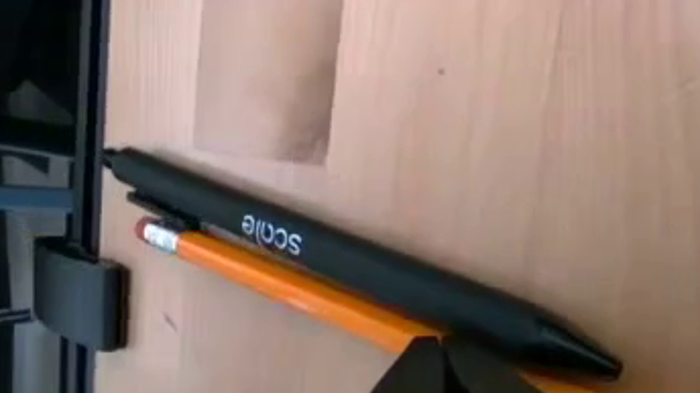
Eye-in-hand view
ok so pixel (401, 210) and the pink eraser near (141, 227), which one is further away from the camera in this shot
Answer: pink eraser near (141, 227)
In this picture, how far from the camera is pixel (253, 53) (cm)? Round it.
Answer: 16
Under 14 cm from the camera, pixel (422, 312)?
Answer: Yes
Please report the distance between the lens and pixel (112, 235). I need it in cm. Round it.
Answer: 20
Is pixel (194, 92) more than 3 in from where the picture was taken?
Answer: Yes
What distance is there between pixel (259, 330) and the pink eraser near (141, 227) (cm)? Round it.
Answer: 4
